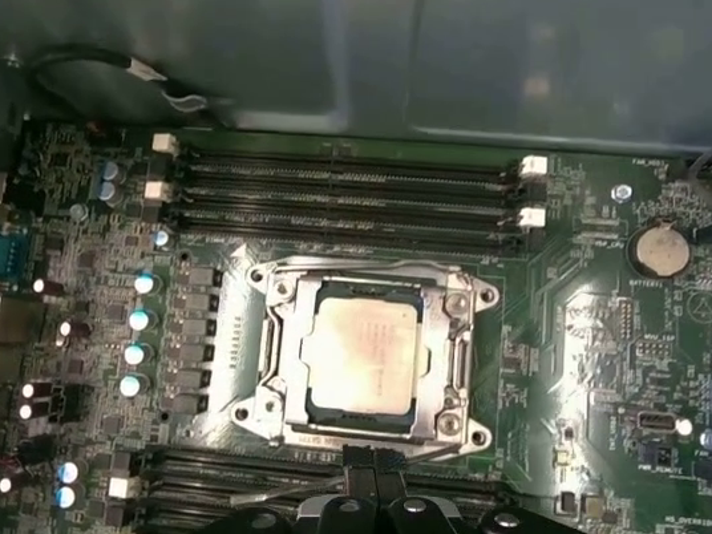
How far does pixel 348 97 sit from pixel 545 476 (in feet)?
0.538

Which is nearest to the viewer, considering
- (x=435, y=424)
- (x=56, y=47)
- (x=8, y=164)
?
(x=56, y=47)

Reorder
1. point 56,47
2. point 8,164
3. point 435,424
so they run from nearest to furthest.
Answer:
1. point 56,47
2. point 435,424
3. point 8,164

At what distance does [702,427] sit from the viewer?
0.205 metres

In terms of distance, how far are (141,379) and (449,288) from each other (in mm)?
130

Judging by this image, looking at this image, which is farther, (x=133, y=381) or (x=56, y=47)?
(x=133, y=381)

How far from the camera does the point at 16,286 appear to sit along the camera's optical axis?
0.222 meters

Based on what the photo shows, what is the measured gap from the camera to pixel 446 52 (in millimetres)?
162

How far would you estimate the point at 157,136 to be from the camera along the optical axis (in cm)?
21.2

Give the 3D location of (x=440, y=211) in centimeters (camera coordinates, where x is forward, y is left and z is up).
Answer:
(21.9, -3.5, 2.3)

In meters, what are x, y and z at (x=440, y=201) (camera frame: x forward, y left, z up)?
(0.220, -0.035, 0.027)

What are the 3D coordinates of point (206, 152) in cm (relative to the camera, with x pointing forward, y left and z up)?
(22.6, 6.5, 5.0)

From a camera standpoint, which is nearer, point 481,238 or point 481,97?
point 481,97

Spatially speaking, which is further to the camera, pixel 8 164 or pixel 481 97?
pixel 8 164

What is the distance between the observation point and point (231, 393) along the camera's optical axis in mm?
214

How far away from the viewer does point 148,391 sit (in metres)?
0.215

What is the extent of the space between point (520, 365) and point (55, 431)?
19.3 centimetres

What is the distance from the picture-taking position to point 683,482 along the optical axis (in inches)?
7.98

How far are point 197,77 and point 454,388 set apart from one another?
0.506ft

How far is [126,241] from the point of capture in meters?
0.225

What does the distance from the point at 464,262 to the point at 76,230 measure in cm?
16.9

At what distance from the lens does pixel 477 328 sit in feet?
0.703

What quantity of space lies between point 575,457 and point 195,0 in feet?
0.682
